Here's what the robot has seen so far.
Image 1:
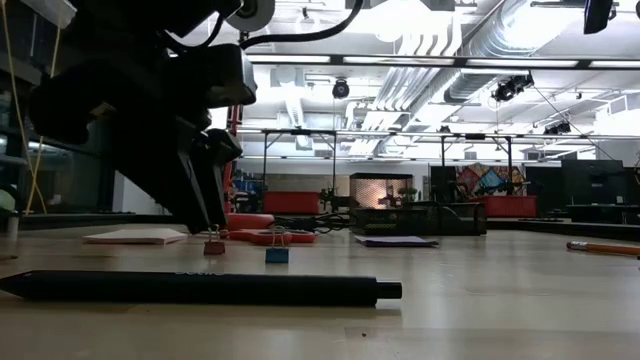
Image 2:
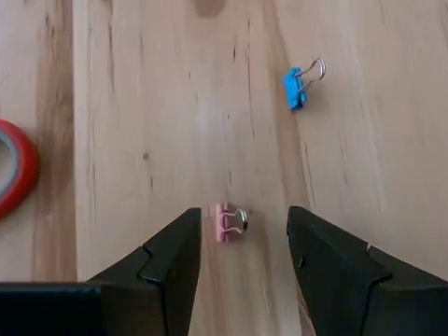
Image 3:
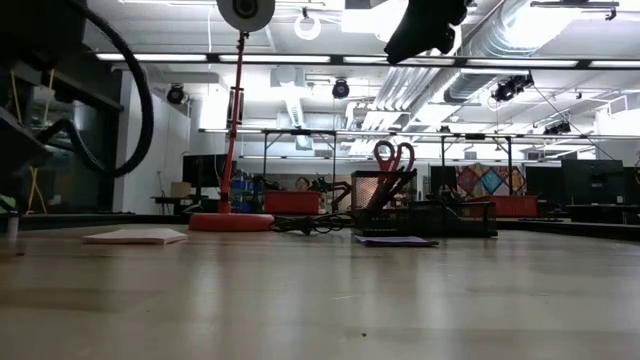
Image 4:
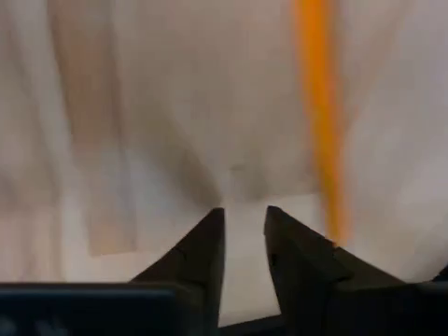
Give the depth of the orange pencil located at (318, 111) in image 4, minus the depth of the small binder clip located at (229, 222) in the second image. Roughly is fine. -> -3 centimeters
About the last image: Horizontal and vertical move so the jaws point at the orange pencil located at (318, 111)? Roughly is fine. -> 2 centimeters to the right, 4 centimeters up
